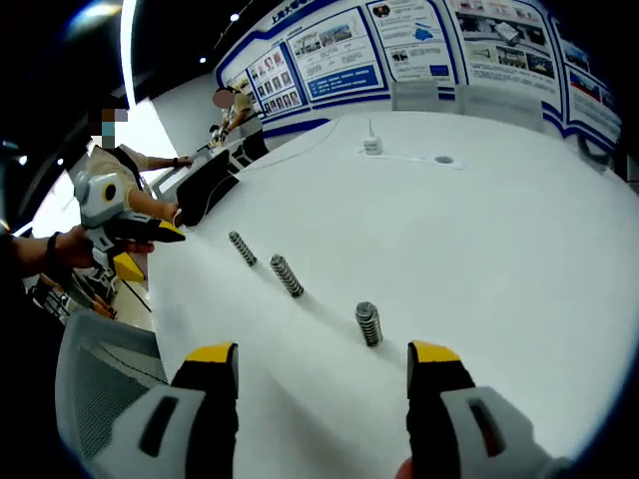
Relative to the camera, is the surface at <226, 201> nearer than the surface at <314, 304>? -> Nope
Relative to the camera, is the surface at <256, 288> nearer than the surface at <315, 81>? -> Yep
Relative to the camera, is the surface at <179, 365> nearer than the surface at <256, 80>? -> Yep
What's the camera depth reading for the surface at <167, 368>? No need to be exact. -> 191 mm
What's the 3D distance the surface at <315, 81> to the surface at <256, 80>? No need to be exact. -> 1350 mm
